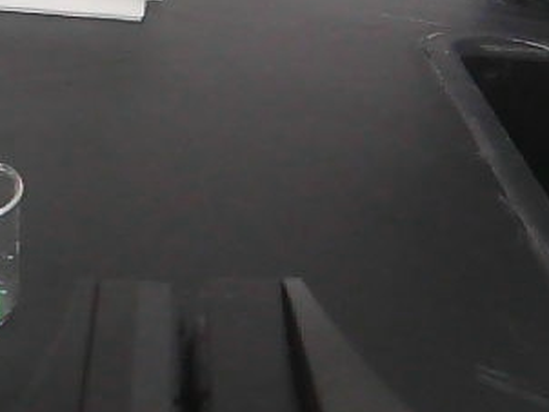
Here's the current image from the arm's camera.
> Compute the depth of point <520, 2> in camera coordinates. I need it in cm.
81.4
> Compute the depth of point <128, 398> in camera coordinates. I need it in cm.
9.1
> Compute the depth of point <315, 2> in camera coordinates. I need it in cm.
76.1
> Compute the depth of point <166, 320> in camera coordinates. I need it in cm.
10.4
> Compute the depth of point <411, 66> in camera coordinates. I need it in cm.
66.2
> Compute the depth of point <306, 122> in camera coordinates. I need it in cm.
56.6
